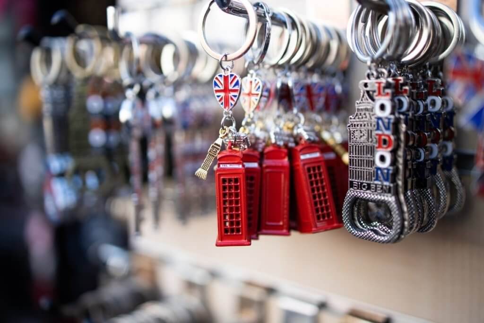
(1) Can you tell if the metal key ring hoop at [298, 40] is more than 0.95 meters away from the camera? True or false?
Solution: False
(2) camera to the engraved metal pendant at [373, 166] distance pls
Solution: It's about 0.327 meters away.
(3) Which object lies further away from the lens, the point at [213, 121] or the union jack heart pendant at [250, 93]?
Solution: The point at [213, 121].
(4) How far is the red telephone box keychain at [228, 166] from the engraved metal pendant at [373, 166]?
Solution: Approximately 0.073 meters.
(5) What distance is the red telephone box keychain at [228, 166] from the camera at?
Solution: Its depth is about 0.350 meters.
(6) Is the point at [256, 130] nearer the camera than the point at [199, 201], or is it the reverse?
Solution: the point at [256, 130]
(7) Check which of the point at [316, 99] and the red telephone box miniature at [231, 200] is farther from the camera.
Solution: The farther one is the point at [316, 99].
